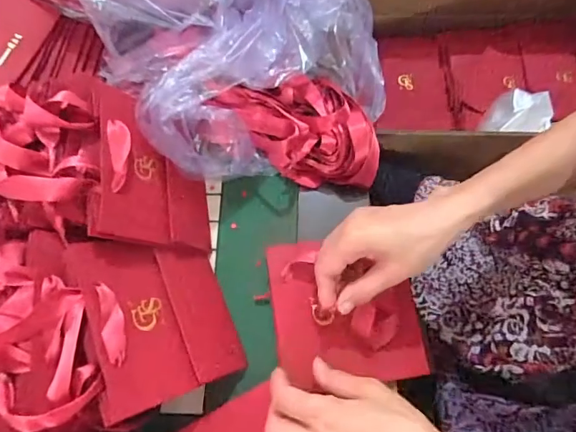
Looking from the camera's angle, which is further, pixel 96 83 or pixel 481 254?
pixel 481 254

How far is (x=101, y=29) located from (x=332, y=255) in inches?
12.33

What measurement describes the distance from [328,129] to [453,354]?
298mm

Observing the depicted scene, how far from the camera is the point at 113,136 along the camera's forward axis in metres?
0.387

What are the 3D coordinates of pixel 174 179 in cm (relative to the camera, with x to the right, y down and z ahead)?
(-11.2, -3.7, 44.2)

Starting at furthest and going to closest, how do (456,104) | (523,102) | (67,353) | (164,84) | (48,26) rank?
(456,104) → (523,102) → (48,26) → (164,84) → (67,353)

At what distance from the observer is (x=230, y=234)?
1.557ft

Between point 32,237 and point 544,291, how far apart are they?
468mm

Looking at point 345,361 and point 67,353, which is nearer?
point 67,353

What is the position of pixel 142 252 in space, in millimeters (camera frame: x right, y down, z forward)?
(-129, 32, 405)

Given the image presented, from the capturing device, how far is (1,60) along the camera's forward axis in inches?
18.09

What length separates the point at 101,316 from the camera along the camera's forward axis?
35.4 centimetres

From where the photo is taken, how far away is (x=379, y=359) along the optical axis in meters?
0.423

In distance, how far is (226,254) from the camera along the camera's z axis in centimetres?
47.3

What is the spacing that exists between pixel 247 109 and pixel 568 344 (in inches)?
14.69

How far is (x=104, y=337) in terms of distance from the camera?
348 millimetres

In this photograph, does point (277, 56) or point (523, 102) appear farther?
point (523, 102)

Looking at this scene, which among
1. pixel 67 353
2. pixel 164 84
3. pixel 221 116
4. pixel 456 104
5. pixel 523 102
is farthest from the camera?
pixel 456 104

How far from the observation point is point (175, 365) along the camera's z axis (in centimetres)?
37.5

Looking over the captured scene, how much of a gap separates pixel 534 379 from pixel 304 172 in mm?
295

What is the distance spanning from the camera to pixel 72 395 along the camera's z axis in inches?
13.14

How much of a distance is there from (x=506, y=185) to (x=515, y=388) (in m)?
0.200

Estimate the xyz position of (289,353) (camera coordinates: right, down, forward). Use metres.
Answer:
(0.002, 0.127, 0.422)
